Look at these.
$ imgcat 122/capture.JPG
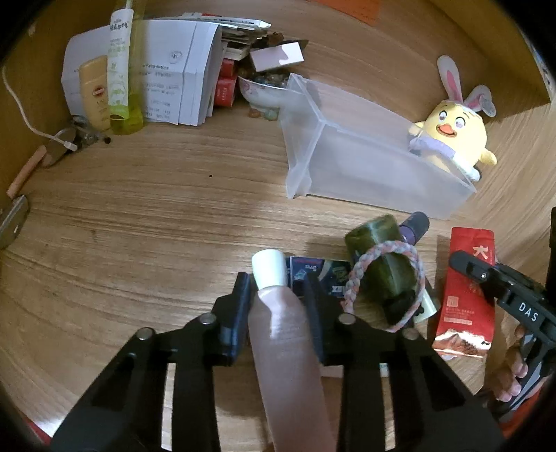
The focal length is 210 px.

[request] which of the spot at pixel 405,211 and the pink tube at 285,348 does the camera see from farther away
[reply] the spot at pixel 405,211
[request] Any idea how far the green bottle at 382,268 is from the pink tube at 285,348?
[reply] about 0.08 m
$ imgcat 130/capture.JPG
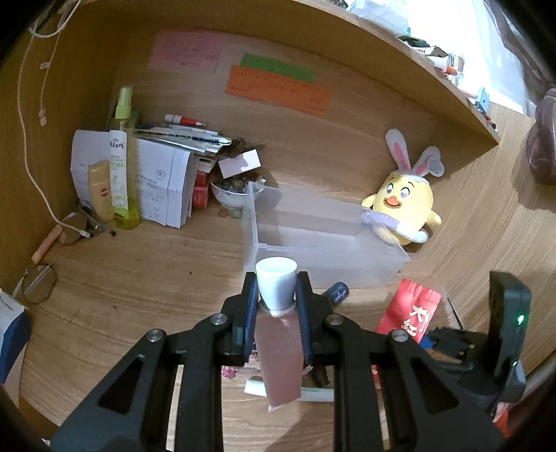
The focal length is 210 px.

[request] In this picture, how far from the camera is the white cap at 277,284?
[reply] about 0.10 m
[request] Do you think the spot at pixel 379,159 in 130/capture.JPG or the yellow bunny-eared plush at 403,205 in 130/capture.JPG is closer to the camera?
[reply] the yellow bunny-eared plush at 403,205 in 130/capture.JPG
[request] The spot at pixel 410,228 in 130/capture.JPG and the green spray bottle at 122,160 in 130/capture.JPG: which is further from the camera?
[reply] the spot at pixel 410,228 in 130/capture.JPG
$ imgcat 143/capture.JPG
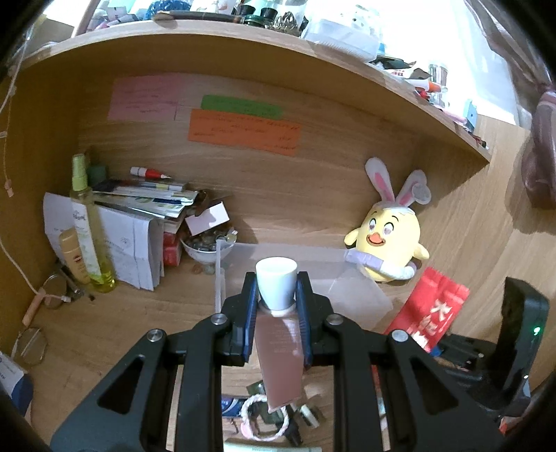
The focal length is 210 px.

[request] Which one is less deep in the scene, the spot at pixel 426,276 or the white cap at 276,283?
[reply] the white cap at 276,283
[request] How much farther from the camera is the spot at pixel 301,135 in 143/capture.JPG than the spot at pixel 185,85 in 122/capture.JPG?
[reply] 0.20 m
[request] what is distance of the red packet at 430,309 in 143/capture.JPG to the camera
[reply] about 0.15 m
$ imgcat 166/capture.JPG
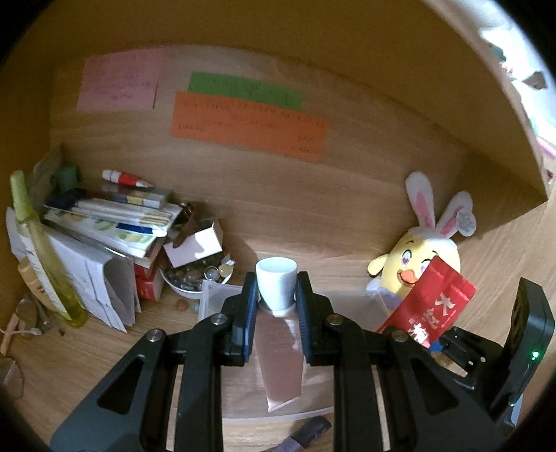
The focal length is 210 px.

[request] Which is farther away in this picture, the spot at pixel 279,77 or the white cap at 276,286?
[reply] the spot at pixel 279,77
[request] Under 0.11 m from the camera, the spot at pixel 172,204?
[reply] no
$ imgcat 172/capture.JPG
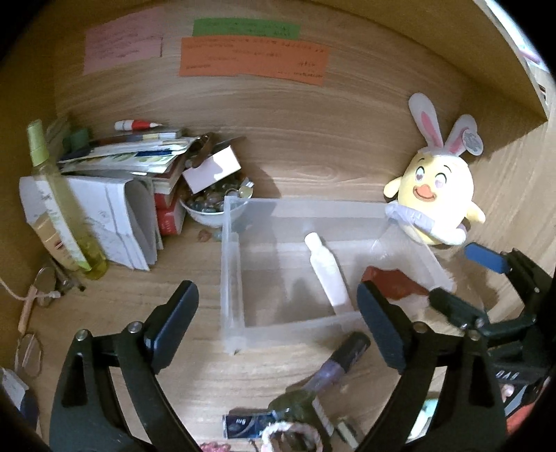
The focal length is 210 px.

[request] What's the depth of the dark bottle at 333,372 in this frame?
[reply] about 0.16 m
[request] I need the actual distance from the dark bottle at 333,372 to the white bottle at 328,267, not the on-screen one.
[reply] about 0.13 m
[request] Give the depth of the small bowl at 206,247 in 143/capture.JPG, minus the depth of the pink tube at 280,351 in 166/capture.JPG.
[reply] 0.24 m
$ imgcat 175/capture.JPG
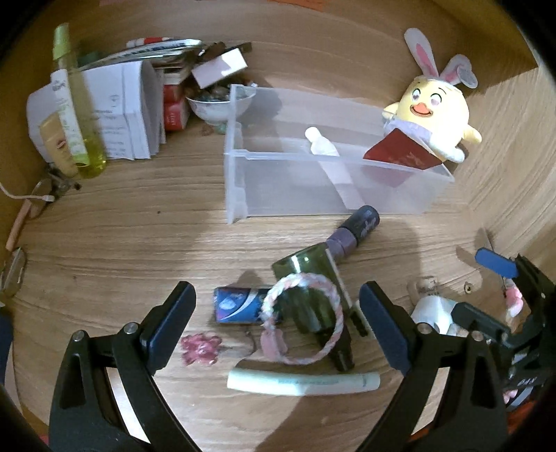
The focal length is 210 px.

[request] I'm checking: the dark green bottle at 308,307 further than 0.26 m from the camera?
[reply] no
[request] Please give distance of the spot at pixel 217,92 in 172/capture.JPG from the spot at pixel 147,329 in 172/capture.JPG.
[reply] about 0.30 m
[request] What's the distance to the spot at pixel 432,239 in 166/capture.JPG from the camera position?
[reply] about 0.29 m
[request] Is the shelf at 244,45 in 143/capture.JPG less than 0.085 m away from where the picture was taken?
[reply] no
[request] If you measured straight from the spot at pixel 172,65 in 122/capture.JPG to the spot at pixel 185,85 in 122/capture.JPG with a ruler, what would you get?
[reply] about 0.03 m
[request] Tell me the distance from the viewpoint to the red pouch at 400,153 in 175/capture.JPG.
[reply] about 0.18 m
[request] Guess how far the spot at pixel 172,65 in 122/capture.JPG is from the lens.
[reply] about 0.16 m
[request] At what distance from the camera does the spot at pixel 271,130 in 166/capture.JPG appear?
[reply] about 0.26 m
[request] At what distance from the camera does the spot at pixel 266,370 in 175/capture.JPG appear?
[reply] about 0.12 m
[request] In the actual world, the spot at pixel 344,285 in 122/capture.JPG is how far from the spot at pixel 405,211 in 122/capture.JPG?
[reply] about 0.15 m
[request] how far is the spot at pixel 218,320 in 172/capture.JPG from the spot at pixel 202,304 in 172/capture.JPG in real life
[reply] about 0.03 m
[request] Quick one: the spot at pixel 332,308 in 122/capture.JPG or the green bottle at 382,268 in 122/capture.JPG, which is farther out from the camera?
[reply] the green bottle at 382,268 in 122/capture.JPG
